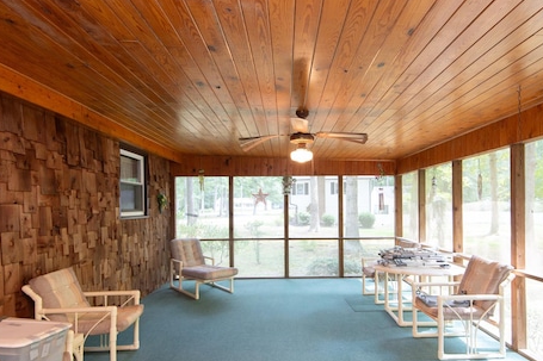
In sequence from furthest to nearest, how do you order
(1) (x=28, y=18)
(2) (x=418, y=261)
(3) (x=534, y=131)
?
(2) (x=418, y=261)
(3) (x=534, y=131)
(1) (x=28, y=18)

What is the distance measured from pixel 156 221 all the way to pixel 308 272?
3064 millimetres

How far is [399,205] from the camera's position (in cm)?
654

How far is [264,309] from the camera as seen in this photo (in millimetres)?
4543

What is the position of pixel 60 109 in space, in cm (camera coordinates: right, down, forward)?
(-187, -62, 309)

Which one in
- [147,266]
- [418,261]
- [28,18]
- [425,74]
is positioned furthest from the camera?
[147,266]

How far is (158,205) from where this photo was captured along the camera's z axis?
5.90 metres

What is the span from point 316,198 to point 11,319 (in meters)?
5.22

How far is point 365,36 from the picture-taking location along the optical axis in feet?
6.12

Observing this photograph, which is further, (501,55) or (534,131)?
(534,131)

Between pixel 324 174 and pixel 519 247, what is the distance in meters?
3.87

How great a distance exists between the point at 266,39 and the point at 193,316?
3671mm

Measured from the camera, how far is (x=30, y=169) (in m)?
2.95

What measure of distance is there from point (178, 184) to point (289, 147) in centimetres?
253

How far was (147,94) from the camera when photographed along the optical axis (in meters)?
2.98

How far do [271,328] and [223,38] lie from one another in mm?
3178

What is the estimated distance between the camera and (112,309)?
110 inches

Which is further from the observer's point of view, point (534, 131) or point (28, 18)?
point (534, 131)

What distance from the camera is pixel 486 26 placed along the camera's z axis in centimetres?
173

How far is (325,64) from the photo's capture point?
224 centimetres

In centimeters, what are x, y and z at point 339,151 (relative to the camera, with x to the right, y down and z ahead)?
(119, -48, 567)

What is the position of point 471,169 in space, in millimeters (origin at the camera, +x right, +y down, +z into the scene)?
(2658, -136, 4229)

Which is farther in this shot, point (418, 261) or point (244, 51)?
point (418, 261)
